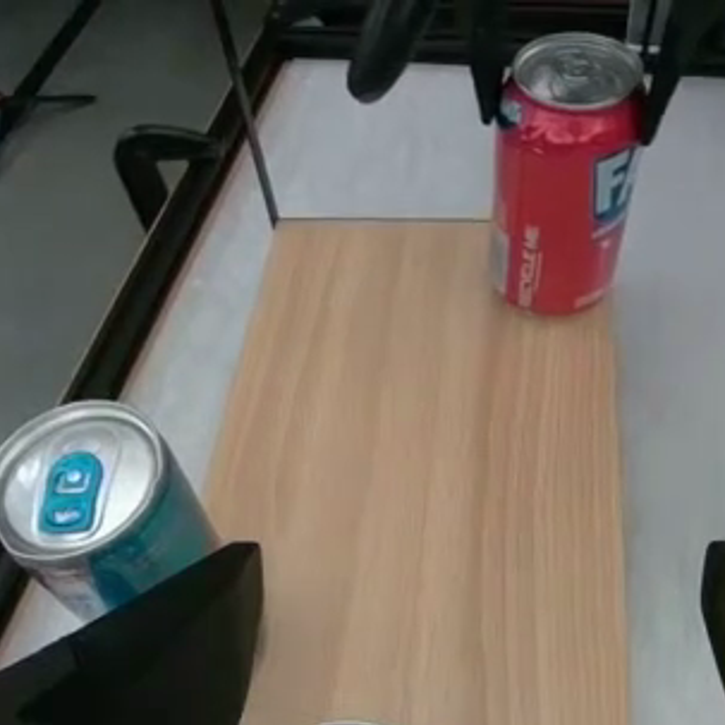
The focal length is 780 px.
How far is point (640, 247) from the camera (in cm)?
49.3
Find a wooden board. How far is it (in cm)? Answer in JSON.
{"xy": [415, 467], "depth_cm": 36.9}
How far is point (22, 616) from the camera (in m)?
0.384
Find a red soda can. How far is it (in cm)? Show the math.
Position in the image: (565, 166)
Endpoints: (497, 170), (633, 178)
Span in the image = sqrt((633 - 497)**2 + (178 - 170)**2) = 136 px
True span ~ 5.9 cm
Depth = focal length * true span / span in the image = 780 * 5.9 / 136 = 33.8 cm
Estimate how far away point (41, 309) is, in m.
1.607
